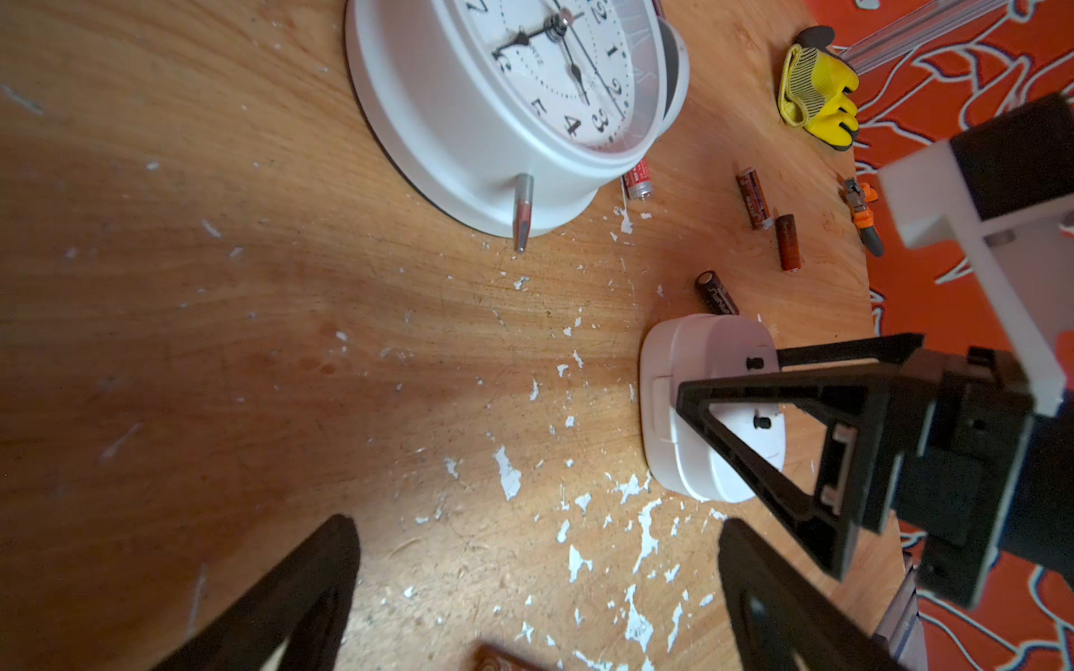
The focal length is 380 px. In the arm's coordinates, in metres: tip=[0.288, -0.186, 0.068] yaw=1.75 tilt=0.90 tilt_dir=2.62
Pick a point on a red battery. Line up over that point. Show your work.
Red battery: pixel (758, 211)
Spot straight below the gripper: (453, 495)
Error right in the image ≈ 0.257 m
Error up in the image ≈ 0.171 m
Image right, in the arm's axes = (cos(yaw), sin(yaw)) = (cos(1.75), sin(1.75)) = (-0.178, 0.984)
Image up, in the arm's axes = (-sin(yaw), cos(yaw)) = (-0.984, -0.178)
Move = error right · image right + error up · image up = 0.257 · (-0.178, 0.984) + 0.171 · (-0.984, -0.178) = (-0.214, 0.222) m
New position = tip + move = (0.288, -0.186) + (-0.214, 0.222) = (0.074, 0.036) m
Distance to move = √((-0.214)² + 0.222²) = 0.308 m
Lined up before the move (within 0.02 m)? 0.308 ≥ 0.02, so no
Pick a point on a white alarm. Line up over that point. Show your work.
White alarm: pixel (512, 96)
Spot straight below the gripper: (453, 495)
Error right in the image ≈ -0.013 m (as if seen from straight overhead; perspective puts the point's pixel right of the landing spot)
Error up in the image ≈ 0.109 m
Image right, in the arm's axes = (cos(yaw), sin(yaw)) = (cos(1.75), sin(1.75)) = (-0.178, 0.984)
Image up, in the arm's axes = (-sin(yaw), cos(yaw)) = (-0.984, -0.178)
Move = error right · image right + error up · image up = -0.013 · (-0.178, 0.984) + 0.109 · (-0.984, -0.178) = (-0.105, -0.032) m
New position = tip + move = (0.288, -0.186) + (-0.105, -0.032) = (0.183, -0.218) m
Distance to move = √((-0.105)² + (-0.032)²) = 0.110 m
Lined up before the move (within 0.02 m)? 0.110 ≥ 0.02, so no
